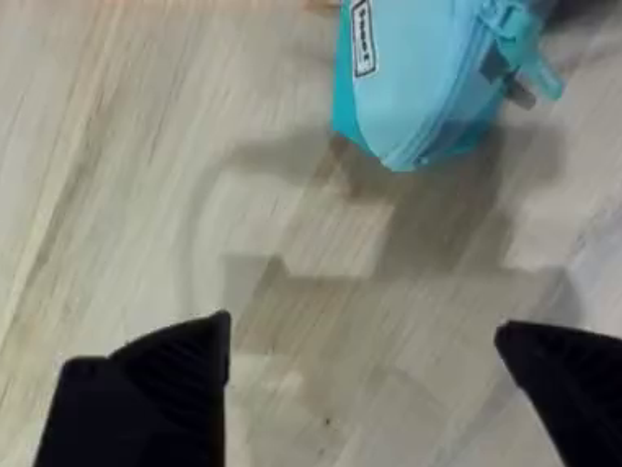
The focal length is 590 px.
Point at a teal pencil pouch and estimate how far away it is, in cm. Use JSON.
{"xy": [433, 54], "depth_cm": 23.6}
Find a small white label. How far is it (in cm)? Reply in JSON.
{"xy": [363, 43], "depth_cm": 27.4}
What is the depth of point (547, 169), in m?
0.30
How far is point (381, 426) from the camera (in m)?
0.35
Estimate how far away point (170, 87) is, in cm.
34.4
